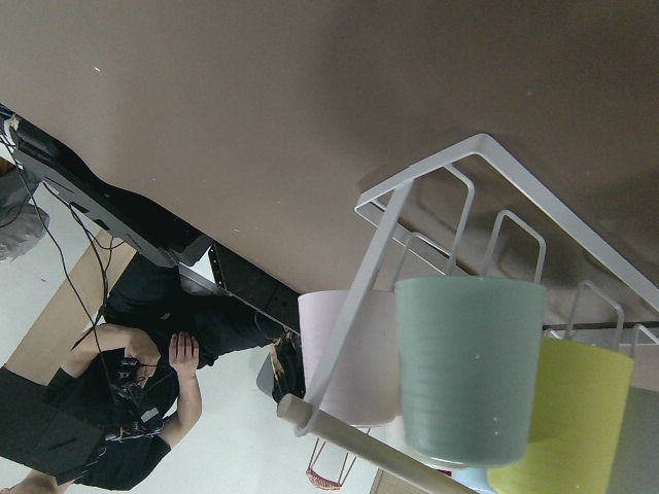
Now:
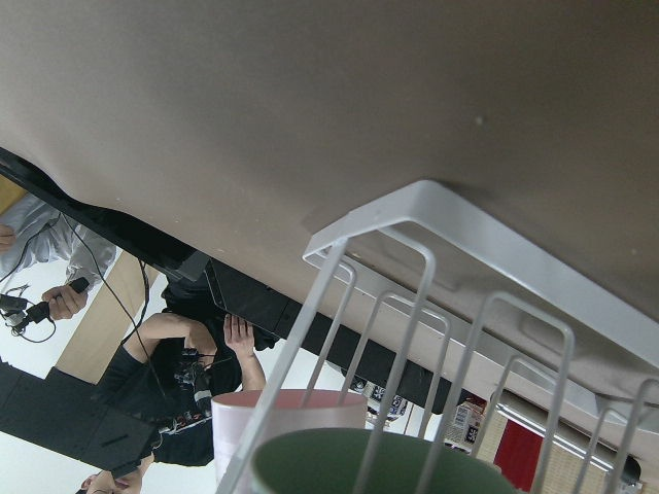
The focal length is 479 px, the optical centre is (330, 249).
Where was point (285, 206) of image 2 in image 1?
[353, 167]
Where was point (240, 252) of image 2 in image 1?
[261, 228]
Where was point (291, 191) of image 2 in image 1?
[369, 152]
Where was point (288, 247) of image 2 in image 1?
[326, 212]
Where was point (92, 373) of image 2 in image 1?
[42, 374]
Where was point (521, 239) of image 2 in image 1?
[527, 172]
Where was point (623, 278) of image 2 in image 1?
[579, 196]
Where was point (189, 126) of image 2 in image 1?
[316, 101]
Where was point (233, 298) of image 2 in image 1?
[232, 279]
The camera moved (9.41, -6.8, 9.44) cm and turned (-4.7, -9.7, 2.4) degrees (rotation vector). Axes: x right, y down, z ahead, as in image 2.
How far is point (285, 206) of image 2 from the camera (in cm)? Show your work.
Match in image 1: (353, 167)
Lens distortion: small
Corrected for the turn = (353, 167) rotated by (4.7, 9.7, -2.4) degrees = (432, 121)
Parallax in x = 432 - 285 = 147 px
Pixels from centre = 432 - 330 = 102 px
Depth = (focal length × move right - pixels from centre × move ahead) / parallax = (479 × 9.41 - 102 × 9.44) / 147 = (4507.39 - 962.88) / 147 = 3544.51 / 147 = 24.1 cm
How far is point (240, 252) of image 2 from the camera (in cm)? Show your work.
Match in image 1: (261, 228)
Lens distortion: small
Corrected for the turn = (261, 228) rotated by (4.7, 9.7, -2.4) degrees = (341, 190)
Parallax in x = 341 - 240 = 101 px
Pixels from centre = 341 - 330 = 11 px
Depth = (focal length × move right - pixels from centre × move ahead) / parallax = (479 × 9.41 - 11 × 9.44) / 101 = (4507.39 - 103.84) / 101 = 4403.55 / 101 = 43.6 cm
